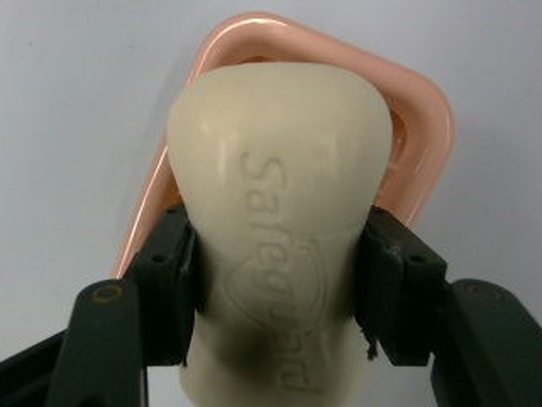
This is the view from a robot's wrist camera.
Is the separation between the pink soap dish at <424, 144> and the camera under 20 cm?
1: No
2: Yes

2: Yes

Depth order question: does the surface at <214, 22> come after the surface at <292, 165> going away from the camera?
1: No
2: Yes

2: Yes

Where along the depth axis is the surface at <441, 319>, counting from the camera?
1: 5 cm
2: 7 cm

2: 7 cm

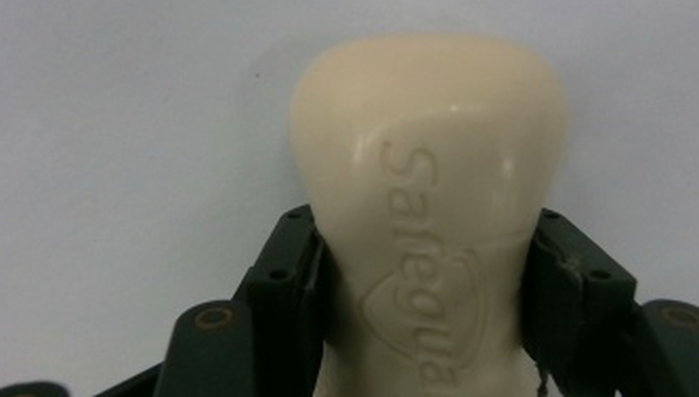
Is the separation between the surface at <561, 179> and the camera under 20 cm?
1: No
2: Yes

2: Yes

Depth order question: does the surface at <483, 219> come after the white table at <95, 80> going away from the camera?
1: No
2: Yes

1: No

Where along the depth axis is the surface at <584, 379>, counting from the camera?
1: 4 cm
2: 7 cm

2: 7 cm

